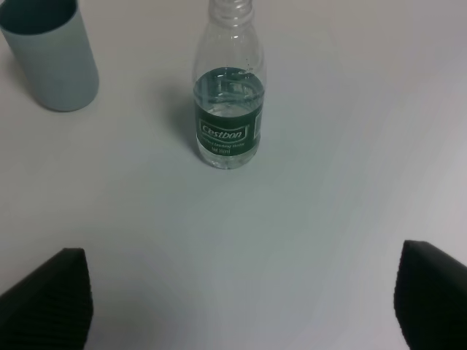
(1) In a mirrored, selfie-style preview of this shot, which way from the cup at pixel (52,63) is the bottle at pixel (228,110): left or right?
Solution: left
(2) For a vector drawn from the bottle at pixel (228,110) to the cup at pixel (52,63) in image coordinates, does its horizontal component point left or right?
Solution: left
